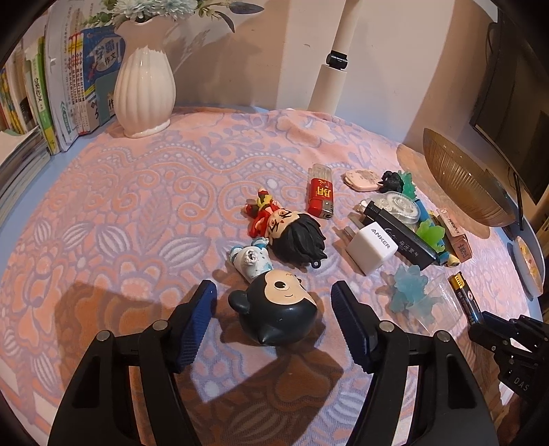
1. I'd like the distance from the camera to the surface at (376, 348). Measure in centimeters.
6.4 cm
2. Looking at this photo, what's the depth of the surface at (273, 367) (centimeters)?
9.6 cm
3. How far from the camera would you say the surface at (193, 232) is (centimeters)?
14.3 cm
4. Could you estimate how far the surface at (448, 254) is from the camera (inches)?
6.0 in
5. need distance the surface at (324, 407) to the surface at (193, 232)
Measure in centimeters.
14.1 cm
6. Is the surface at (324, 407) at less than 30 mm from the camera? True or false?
false
